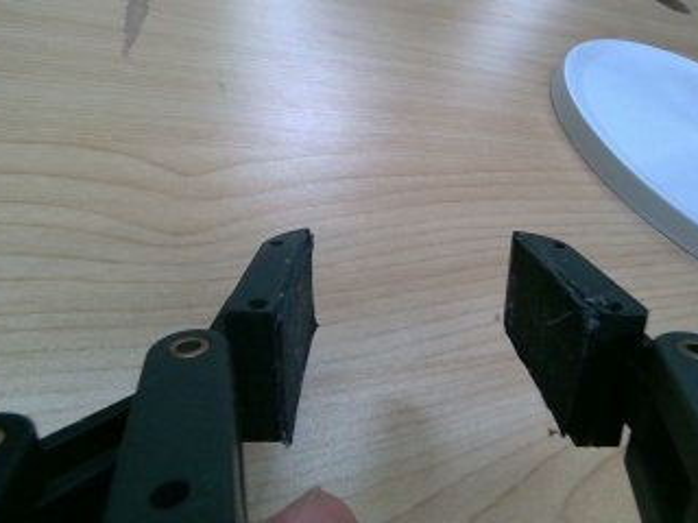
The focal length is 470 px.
### The table at <121, 164> is less than 0.087 m from camera, true?
A: Yes
B: No
B

### Please report the distance between the lens and pixel <635, 99>.
A: 0.254 m
B: 0.144 m
A

### How far does pixel <44, 179> lie from the point of view of this shot?
A: 0.135 m
B: 0.214 m
A

### Out of pixel <142, 27> and pixel <417, 282>, which one is the farther away?
A: pixel <417, 282>
B: pixel <142, 27>
B

### Looking at this photo, is pixel <557, 404> or pixel <249, 229> farther from where the picture was taken?
A: pixel <249, 229>
B: pixel <557, 404>
A

### Give me the range from the camera to pixel <219, 273>.
A: 0.130 m
B: 0.427 m
C: 0.193 m
D: 0.287 m
A

